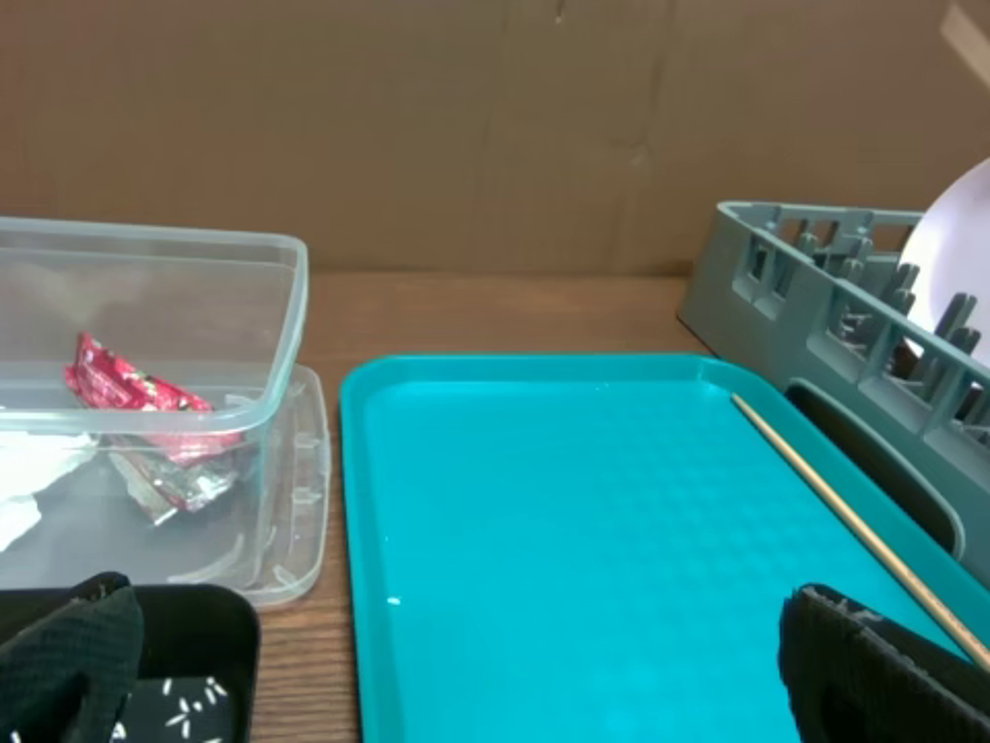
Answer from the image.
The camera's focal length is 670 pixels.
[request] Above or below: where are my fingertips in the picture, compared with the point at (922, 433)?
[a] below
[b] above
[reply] a
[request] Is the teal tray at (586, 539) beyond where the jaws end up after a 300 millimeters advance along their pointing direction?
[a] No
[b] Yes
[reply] a
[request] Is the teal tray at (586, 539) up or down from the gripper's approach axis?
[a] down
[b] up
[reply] a
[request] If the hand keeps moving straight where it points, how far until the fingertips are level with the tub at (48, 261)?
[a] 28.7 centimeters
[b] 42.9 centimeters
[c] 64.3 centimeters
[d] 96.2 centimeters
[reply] a
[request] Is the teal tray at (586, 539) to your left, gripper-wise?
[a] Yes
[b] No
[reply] b
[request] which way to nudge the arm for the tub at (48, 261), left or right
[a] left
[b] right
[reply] a
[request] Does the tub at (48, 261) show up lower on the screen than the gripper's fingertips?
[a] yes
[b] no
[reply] b
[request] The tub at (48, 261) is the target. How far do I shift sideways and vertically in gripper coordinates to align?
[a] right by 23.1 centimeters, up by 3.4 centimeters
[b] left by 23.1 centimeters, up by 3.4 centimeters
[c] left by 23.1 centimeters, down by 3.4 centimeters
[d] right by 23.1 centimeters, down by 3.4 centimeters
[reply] c
